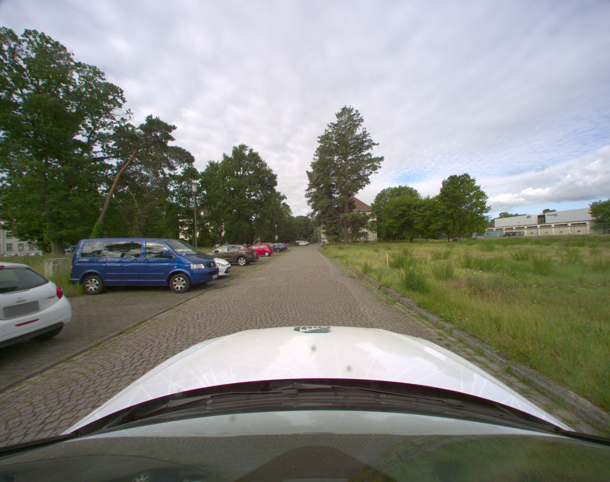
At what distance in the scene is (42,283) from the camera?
3.73 metres

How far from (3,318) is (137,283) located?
16.3ft

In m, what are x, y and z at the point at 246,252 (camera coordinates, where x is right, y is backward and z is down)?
(-4.70, -16.95, 0.97)

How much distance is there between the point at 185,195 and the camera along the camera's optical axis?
44319 mm

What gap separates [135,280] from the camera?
7.95 m

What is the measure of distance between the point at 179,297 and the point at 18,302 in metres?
4.13

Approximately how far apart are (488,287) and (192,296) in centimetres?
831

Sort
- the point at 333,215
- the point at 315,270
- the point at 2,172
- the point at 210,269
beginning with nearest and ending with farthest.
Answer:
1. the point at 210,269
2. the point at 315,270
3. the point at 2,172
4. the point at 333,215

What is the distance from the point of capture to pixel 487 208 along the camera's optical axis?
3667 cm

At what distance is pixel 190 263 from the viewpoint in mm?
8016

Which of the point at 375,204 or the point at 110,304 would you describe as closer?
the point at 110,304

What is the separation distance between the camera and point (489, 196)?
35.7m

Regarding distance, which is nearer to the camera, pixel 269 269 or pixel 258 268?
pixel 269 269

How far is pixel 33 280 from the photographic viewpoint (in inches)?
146

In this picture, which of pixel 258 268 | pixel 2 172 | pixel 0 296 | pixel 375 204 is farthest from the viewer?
pixel 375 204

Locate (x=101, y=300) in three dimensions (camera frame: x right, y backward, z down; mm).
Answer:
(-6456, -7100, 1869)

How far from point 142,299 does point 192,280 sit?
1.48 meters

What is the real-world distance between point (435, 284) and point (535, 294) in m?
1.98

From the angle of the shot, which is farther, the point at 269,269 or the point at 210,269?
the point at 269,269

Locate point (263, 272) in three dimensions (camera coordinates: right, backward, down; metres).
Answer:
(-2.55, -12.79, 1.80)

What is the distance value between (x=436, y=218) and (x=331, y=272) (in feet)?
123

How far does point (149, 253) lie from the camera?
8.32 m

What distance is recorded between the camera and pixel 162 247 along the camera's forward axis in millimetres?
9179
